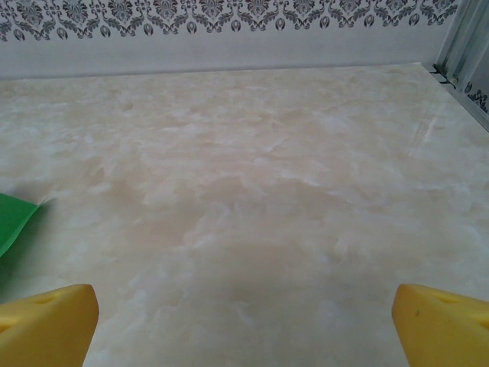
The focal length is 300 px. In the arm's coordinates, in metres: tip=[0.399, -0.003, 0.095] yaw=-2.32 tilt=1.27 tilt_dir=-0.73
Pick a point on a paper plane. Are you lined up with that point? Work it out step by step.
Paper plane: pixel (15, 221)
Going straight down, the gripper lands: below the image
Gap right in the image ≈ -0.173 m
Gap up in the image ≈ 0.100 m
Image right, in the arm's axes = (cos(yaw), sin(yaw)) = (cos(-2.32), sin(-2.32)) = (-0.681, -0.732)
Image up, in the arm's axes = (-sin(yaw), cos(yaw)) = (0.732, -0.681)
Move = gap right × image right + gap up × image up = -0.173 × (-0.681, -0.732) + 0.100 × (0.732, -0.681) = (0.191, 0.059) m
Target = tip + move = (0.399, -0.003) + (0.191, 0.059) = (0.590, 0.056) m
Distance to move = √(0.191² + 0.059²) = 0.200 m
Lined up (within 0.02 m)? 0.200 ≥ 0.02, so no
